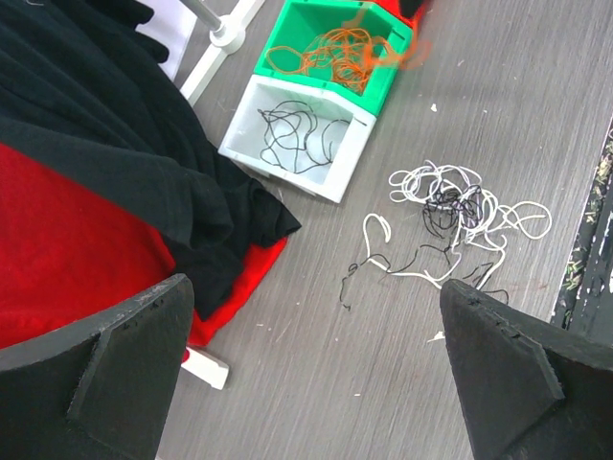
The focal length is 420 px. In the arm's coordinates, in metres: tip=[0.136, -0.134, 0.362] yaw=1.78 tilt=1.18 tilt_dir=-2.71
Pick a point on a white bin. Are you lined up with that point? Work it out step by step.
White bin: pixel (346, 122)
Going straight down, the gripper lands at: (468, 320)
Error right in the picture ≈ -0.132 m
Error up in the picture ≈ 0.261 m
Picture right, in the arm's axes = (cos(yaw), sin(yaw)) = (cos(1.78), sin(1.78)) = (-0.208, 0.978)
Picture up, in the arm's axes = (-sin(yaw), cos(yaw)) = (-0.978, -0.208)
Move = error right × picture right + error up × picture up = -0.132 × (-0.208, 0.978) + 0.261 × (-0.978, -0.208) = (-0.228, -0.183) m
New position = tip + move = (0.136, -0.134) + (-0.228, -0.183) = (-0.092, -0.317) m
Length of the move = √((-0.228)² + (-0.183)²) = 0.292 m
Lined up (within 0.02 m)? 0.292 ≥ 0.02, so no
